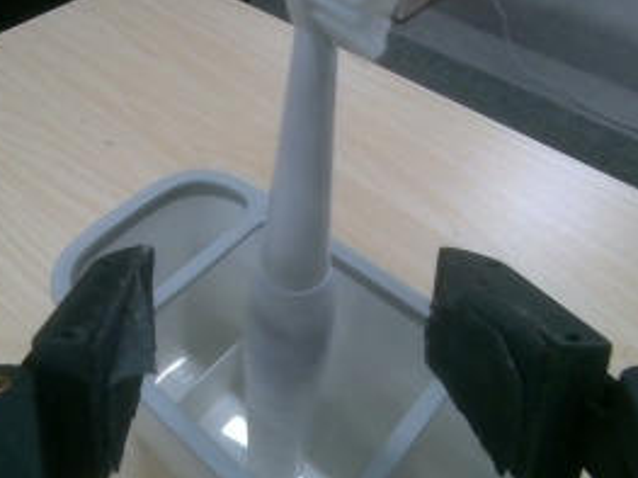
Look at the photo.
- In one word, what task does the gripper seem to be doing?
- Grasping
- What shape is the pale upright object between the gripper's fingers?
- Long and rounded, like a rod
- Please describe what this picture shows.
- Two dark gripper fingers sit on either side of a pale upright handle standing in a grey-rimmed container on a light wooden table.
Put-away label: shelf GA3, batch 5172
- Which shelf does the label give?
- GA3
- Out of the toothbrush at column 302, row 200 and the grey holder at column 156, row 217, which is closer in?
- the toothbrush
